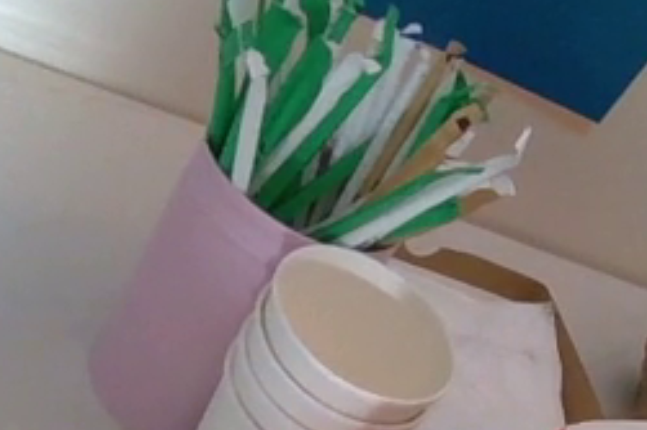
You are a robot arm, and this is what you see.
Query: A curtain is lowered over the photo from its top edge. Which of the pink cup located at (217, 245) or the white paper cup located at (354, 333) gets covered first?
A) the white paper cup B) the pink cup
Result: B)
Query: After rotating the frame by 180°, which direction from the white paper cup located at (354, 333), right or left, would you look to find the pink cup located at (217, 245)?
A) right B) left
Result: A)
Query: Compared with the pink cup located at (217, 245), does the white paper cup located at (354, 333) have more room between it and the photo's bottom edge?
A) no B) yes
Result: A)
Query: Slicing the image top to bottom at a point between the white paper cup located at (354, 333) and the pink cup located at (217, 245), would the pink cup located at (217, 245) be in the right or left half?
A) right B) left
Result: B)
